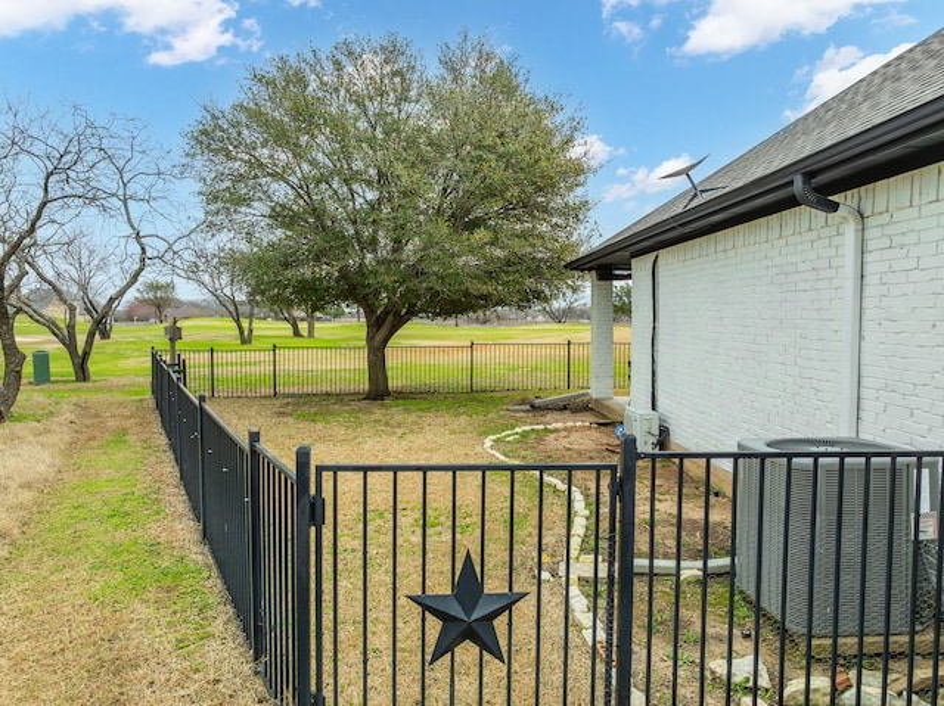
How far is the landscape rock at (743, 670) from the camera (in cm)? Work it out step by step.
Opposite edges: (707, 666), (768, 674)
True size: about 28.7 cm
Size in the image = sqrt((768 - 707)^2 + (674 - 666)^2) = 62 px
Focal length: about 630 px
Distance = focal length * true size / size in the image = 630 * 28.7 / 62 = 291.6 cm
